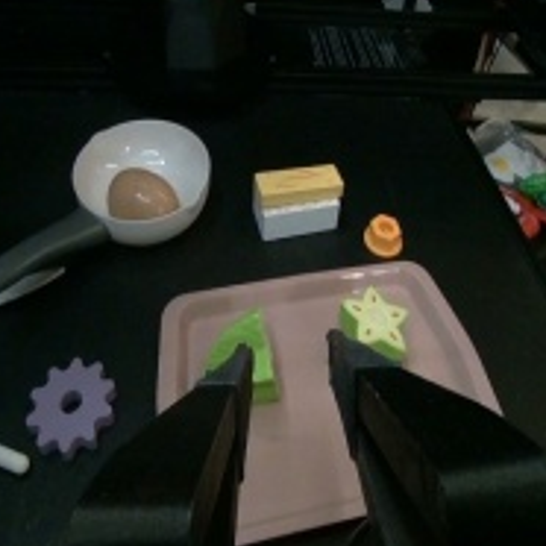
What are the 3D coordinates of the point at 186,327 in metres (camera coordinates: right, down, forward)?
(-0.065, 0.031, 0.350)

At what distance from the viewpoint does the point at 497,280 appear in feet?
1.298

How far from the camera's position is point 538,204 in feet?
2.355

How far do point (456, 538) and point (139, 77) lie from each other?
20.69 inches

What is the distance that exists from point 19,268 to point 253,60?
0.333m

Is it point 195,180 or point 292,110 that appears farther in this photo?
point 292,110

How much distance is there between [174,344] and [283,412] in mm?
87

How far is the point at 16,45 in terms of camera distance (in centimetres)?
58.4

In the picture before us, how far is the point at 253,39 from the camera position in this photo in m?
0.585

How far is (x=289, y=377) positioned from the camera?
1.074 ft

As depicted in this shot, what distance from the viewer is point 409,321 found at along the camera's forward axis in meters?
0.362

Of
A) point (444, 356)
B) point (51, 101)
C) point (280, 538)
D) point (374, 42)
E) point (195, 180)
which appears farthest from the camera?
point (374, 42)

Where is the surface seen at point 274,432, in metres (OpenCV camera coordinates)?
(0.001, 0.079, 0.302)

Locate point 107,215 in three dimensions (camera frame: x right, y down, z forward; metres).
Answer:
(-0.145, -0.037, 0.405)

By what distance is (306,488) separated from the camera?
0.923 feet

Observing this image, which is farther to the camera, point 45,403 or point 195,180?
point 195,180

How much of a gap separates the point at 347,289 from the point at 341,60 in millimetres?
314

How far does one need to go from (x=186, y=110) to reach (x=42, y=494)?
342mm

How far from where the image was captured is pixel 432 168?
484mm

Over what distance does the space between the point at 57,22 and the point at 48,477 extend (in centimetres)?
50.4

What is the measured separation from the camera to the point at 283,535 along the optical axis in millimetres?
262

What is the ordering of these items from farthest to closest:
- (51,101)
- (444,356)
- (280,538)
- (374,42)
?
(374,42) → (51,101) → (444,356) → (280,538)
